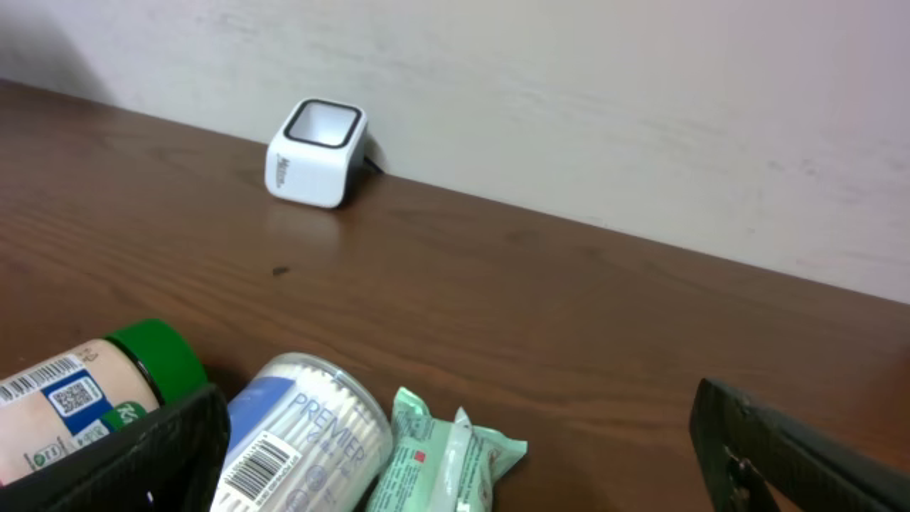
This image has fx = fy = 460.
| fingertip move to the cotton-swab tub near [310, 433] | left by 5.9 centimetres, down by 7.7 centimetres, forward by 7.2 centimetres |
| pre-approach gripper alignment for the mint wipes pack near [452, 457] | right by 0.0 centimetres, down by 12.4 centimetres |
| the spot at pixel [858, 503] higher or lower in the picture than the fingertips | lower |
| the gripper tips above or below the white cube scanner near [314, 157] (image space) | below |
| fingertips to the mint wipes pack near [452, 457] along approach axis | 10.2 centimetres |
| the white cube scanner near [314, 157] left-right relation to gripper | left |
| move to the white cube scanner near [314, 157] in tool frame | left by 14.7 centimetres, down by 3.8 centimetres, forward by 41.3 centimetres |
